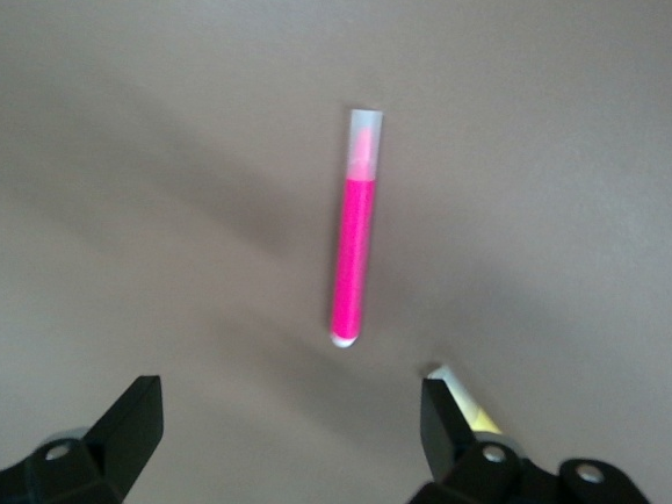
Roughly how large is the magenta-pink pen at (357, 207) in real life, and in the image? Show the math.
Physical size ≈ 13.2 cm
Opposite edges: (343, 347), (367, 110)
Size in pixels = √((367 - 343)² + (347 - 110)²) = 238 px
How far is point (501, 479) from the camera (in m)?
0.097
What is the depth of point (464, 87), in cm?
22.8
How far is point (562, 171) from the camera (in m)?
0.238
